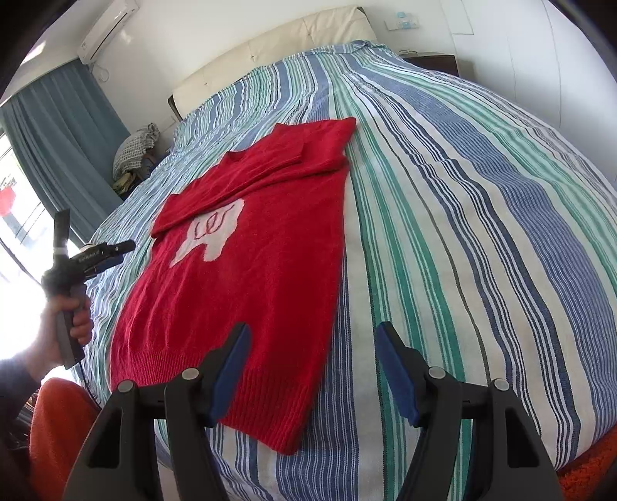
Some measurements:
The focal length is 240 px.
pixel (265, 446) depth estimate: 4.7 in
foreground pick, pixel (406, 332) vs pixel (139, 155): pixel (406, 332)
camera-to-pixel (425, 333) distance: 4.9 in
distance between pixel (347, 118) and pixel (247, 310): 13.4 in
